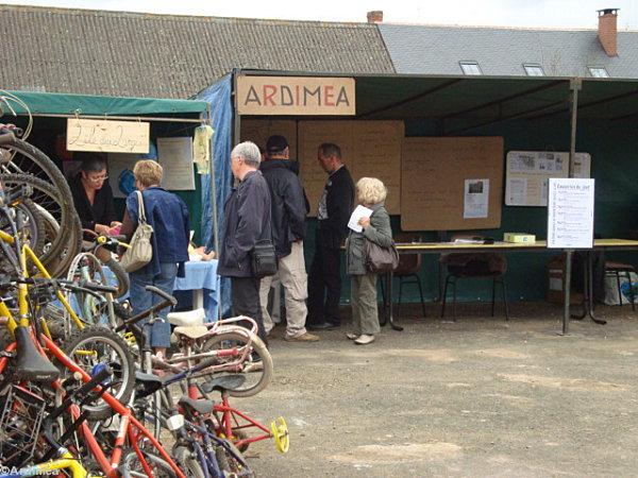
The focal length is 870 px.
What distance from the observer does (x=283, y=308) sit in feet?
34.8

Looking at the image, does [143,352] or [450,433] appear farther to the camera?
[450,433]

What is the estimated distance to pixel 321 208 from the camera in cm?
935

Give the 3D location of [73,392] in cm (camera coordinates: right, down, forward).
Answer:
(-83, 52, 296)

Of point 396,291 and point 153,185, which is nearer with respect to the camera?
point 153,185

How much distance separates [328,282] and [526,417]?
3.69 metres

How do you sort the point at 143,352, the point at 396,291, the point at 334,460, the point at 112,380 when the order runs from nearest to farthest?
the point at 112,380
the point at 143,352
the point at 334,460
the point at 396,291

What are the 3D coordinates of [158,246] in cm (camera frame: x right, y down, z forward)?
(-119, 6, 652)

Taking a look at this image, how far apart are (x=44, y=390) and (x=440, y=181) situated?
8.78m

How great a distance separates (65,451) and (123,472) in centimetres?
25

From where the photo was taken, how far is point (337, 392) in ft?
21.5

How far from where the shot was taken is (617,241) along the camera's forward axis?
34.1ft

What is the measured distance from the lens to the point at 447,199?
11.5m

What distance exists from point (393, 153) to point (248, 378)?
6713 mm

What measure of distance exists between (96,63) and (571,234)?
2213 cm

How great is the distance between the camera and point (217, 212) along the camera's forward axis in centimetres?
845

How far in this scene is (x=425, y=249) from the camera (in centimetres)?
922

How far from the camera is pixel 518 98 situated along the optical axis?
9.93 metres

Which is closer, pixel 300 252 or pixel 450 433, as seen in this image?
pixel 450 433

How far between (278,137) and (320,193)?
2634 mm

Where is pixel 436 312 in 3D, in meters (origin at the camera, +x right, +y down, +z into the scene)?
(1.44, 0.91, 10.73)

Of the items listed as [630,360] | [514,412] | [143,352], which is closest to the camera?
[143,352]

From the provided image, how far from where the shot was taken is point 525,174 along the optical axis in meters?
11.7
